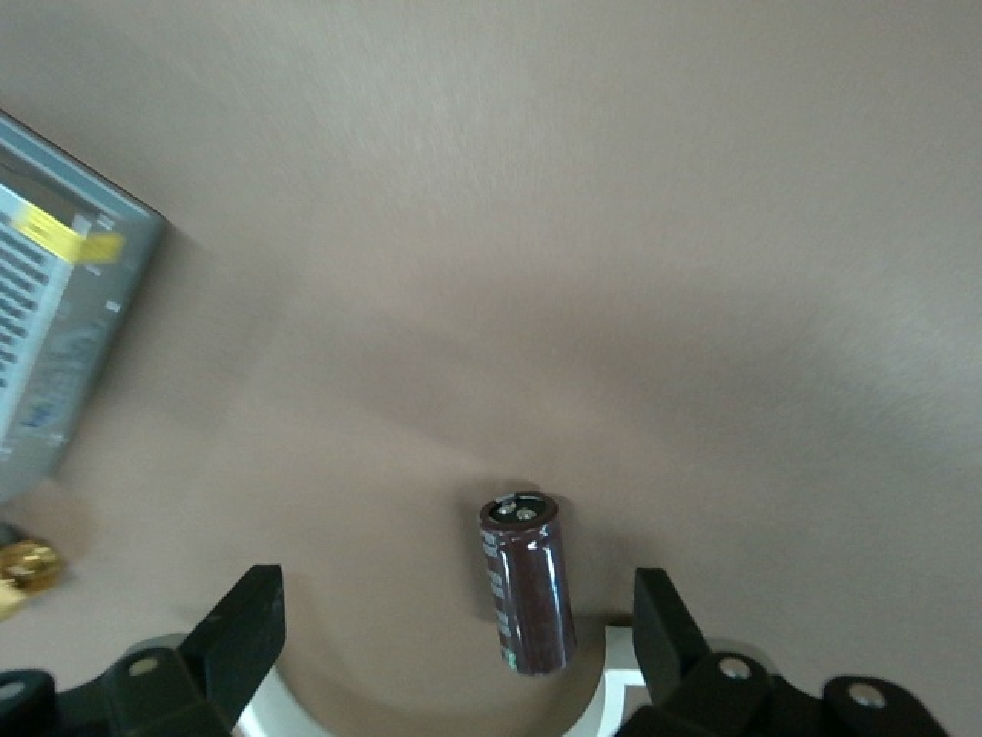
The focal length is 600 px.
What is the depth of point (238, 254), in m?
0.220
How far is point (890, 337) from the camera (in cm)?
20.4
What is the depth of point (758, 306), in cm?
20.6
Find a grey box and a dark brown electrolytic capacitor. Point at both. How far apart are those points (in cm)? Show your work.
Grey box: at (54, 330), depth ≈ 20.0 cm
Dark brown electrolytic capacitor: at (528, 581), depth ≈ 21.3 cm
Gap across the image ≈ 18.5 cm
Depth gap = 21.3 - 20.0 = 1.3 cm
Straight-line distance = √(gap across the image² + depth gap²) = √(18.5² + 1.3²) = 18.5 cm
